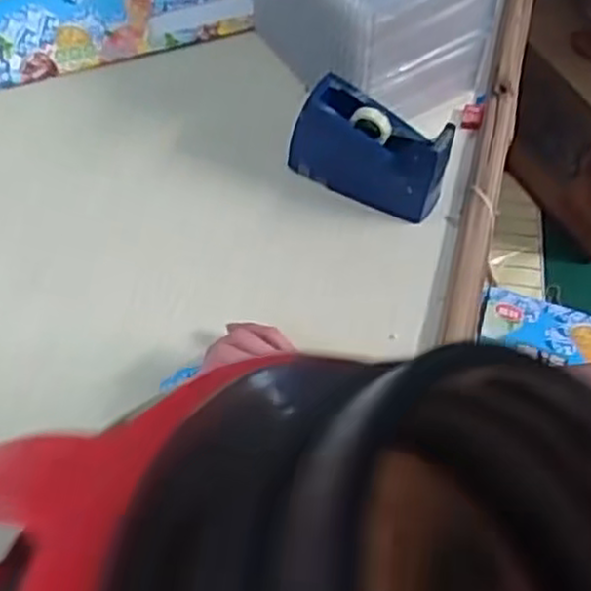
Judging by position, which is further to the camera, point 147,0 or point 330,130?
point 147,0

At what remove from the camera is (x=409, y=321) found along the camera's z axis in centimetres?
60.2

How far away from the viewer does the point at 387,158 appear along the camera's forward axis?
24.31 inches

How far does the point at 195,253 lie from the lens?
0.627 meters

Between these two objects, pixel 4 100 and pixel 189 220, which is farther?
pixel 4 100

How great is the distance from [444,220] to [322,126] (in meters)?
0.138

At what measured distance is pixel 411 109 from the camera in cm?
70.8

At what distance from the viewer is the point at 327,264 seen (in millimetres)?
628

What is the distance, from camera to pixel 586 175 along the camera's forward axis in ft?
4.104

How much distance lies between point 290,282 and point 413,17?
0.783 feet

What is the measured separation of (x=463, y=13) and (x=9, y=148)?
0.421 m

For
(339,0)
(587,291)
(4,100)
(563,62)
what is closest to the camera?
(339,0)

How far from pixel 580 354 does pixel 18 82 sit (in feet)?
2.310

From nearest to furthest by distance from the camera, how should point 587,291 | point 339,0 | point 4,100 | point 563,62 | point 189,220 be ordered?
point 339,0 < point 189,220 < point 4,100 < point 563,62 < point 587,291

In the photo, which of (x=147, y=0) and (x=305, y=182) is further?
(x=147, y=0)

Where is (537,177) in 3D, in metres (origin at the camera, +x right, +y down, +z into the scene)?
(0.426, -0.207, 1.302)

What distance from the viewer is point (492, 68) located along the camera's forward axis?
73.4 cm

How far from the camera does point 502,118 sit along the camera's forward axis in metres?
0.705

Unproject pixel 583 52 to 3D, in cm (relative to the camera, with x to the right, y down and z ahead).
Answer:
(48.8, -41.3, 125.0)

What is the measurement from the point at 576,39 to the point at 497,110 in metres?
0.666

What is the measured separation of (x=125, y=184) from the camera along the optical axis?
664mm

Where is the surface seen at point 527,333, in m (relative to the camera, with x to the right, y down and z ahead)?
(0.283, 0.046, 0.909)

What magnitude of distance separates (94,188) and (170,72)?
176 millimetres
